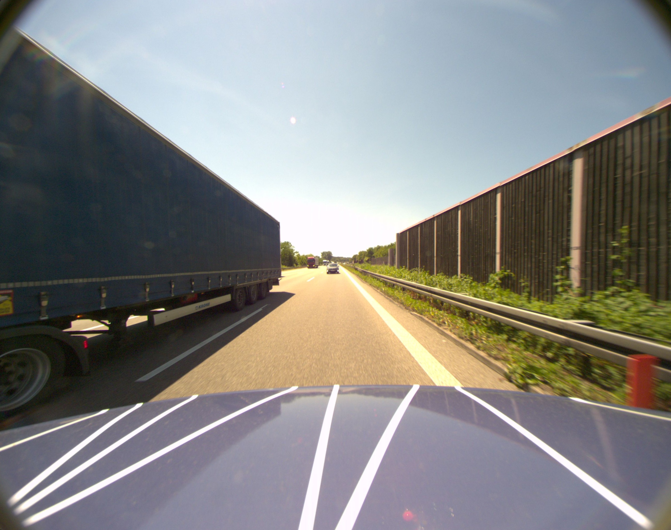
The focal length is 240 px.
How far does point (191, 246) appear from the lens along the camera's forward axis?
532 centimetres

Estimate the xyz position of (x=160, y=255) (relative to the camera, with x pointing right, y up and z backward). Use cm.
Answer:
(-329, 23, -439)

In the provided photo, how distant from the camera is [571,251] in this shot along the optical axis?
424 centimetres

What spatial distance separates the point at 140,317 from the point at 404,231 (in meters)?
13.2

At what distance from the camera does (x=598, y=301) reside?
3792 millimetres

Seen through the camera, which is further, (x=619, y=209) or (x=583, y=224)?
(x=583, y=224)

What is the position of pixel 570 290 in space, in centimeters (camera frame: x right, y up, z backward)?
(420, -41, -423)

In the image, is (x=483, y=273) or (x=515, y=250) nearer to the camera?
(x=515, y=250)

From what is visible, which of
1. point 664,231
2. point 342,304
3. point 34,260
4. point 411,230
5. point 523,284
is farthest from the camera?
point 411,230

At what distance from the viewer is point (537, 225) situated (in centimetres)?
483

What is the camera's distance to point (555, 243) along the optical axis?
4.50 m

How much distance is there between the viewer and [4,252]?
91.8 inches

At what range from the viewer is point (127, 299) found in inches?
145

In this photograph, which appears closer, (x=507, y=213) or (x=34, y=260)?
(x=34, y=260)

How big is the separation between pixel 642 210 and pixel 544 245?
155 centimetres

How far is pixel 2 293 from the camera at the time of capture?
2.30 metres

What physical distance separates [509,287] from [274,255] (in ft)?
32.6

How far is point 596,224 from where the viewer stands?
12.4ft

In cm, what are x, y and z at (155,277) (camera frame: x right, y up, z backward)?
(-328, -17, -427)

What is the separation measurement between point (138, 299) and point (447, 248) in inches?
360

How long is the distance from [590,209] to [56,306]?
770cm

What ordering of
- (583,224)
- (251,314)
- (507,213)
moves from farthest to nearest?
(251,314) > (507,213) > (583,224)

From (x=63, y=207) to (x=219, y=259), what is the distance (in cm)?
379
